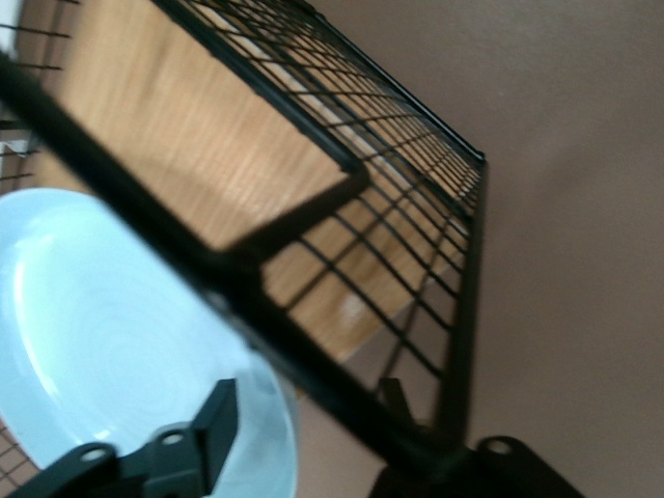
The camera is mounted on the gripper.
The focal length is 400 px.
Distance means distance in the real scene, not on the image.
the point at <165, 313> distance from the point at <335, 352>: 0.076 metres.
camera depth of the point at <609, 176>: 0.231 metres.
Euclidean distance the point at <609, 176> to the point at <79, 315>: 0.294 metres.
